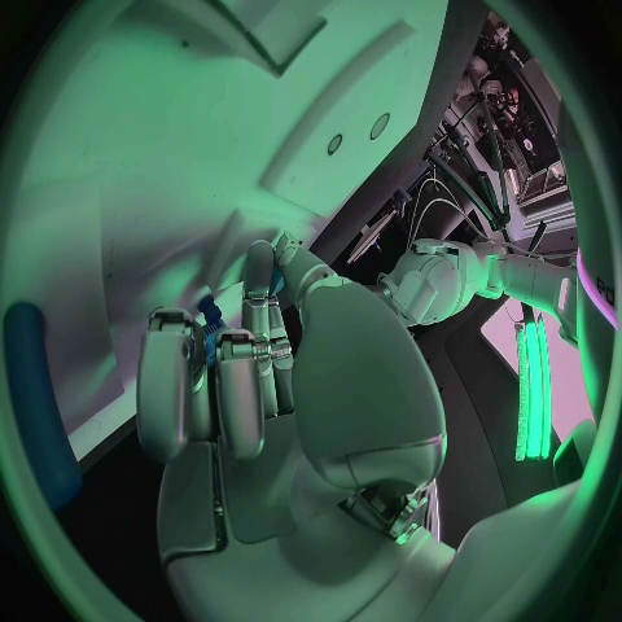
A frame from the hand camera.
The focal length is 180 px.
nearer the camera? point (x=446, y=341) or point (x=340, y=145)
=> Point (x=340, y=145)
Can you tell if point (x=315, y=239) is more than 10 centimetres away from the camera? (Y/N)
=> Y
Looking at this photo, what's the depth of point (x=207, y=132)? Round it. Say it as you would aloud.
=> Four centimetres
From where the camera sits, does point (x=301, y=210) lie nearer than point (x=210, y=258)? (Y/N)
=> N
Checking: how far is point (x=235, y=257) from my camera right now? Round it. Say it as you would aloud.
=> Ten centimetres
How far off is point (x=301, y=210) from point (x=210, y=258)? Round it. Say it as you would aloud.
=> Eight centimetres
